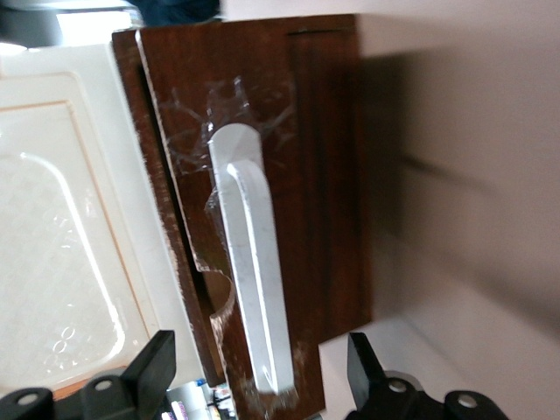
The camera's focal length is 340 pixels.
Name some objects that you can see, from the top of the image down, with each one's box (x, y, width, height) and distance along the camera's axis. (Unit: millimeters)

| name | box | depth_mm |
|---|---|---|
| dark brown wooden drawer | [113, 16, 259, 404] | 297 |
| white cabinet door | [0, 46, 202, 349] | 299 |
| white door handle | [209, 123, 85, 271] | 185 |

